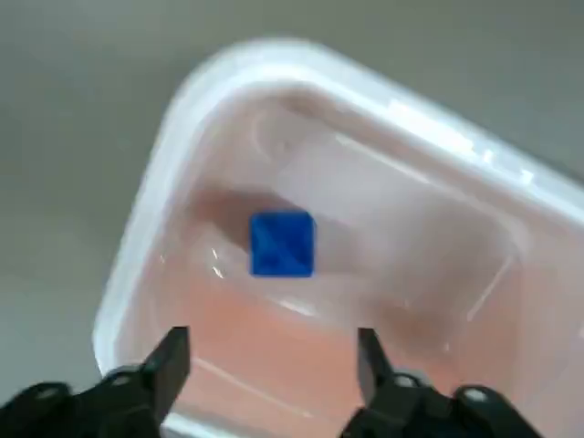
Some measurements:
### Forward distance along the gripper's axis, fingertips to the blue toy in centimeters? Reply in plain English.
Roughly 15.5 cm.

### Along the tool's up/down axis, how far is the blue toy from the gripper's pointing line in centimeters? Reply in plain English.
A correction of 1.4 cm up.

